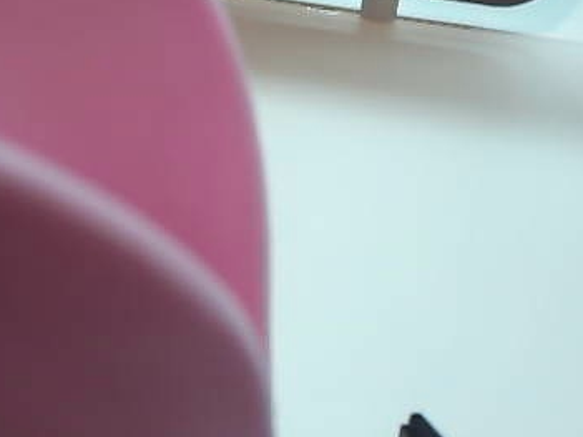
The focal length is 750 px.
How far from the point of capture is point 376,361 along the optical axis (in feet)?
0.933

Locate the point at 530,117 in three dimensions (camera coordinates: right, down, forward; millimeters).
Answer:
(129, -55, 418)

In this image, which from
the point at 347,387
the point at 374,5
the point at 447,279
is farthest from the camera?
the point at 374,5

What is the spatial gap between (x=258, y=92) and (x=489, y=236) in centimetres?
14.9

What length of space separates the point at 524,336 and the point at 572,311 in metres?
0.027

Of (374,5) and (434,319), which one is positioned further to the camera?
(374,5)

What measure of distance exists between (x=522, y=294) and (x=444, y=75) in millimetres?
172

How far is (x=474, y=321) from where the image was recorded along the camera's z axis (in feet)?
0.996

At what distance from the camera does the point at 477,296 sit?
31.4cm

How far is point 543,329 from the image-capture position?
30.4 centimetres

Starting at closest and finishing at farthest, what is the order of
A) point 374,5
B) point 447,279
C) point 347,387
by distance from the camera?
point 347,387, point 447,279, point 374,5

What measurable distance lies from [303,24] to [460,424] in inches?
11.55

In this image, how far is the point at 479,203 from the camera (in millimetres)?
358

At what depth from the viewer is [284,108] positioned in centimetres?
40.5

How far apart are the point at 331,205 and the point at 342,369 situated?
0.091 metres

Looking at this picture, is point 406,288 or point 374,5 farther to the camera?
point 374,5

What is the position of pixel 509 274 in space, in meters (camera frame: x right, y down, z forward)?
(0.089, 0.023, 0.325)

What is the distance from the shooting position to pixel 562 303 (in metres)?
0.316

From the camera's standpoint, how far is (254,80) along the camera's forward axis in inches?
16.68

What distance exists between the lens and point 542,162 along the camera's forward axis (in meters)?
0.388

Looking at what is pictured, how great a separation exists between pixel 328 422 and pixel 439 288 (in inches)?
3.19

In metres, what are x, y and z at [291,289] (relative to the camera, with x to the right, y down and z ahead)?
(0.000, 0.028, 0.307)

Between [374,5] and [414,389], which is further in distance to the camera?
[374,5]
